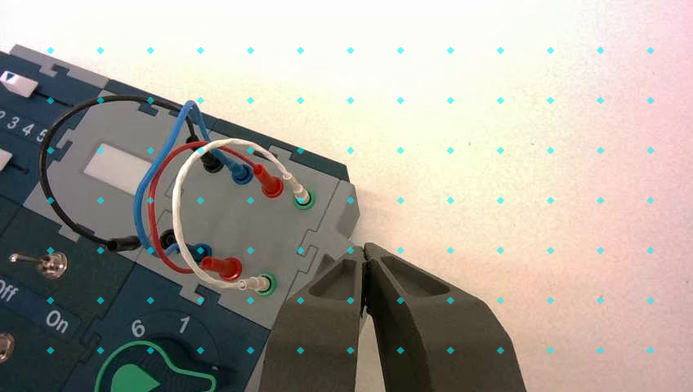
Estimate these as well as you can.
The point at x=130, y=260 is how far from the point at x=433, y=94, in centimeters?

27.5 centimetres.

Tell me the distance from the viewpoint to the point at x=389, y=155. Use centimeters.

30.7 centimetres.

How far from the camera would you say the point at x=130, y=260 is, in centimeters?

21.2 centimetres.

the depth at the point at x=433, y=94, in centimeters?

32.0 centimetres.

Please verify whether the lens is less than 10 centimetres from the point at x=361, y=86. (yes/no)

No.

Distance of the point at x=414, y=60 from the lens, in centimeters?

33.3 centimetres.

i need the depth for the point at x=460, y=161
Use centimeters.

29.8 centimetres.

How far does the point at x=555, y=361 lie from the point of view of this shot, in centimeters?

24.6 centimetres.

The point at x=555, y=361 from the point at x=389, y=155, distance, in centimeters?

20.0 centimetres.

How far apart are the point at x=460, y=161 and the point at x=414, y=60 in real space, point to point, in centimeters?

11.1 centimetres.

